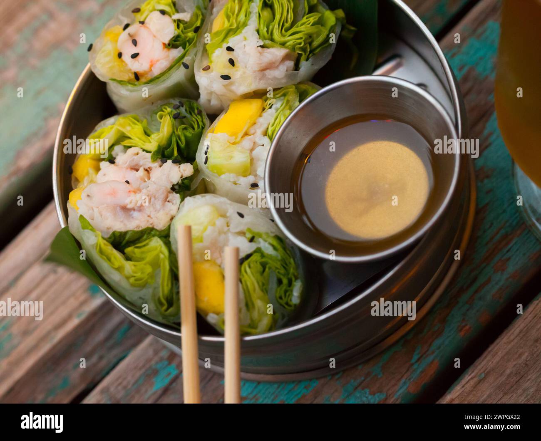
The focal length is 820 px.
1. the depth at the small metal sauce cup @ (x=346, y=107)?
279 mm.
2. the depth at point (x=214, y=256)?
262 mm.
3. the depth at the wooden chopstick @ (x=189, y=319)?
244 mm.
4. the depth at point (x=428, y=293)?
287 mm.
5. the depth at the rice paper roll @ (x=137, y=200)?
268 mm.
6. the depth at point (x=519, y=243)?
293 mm.
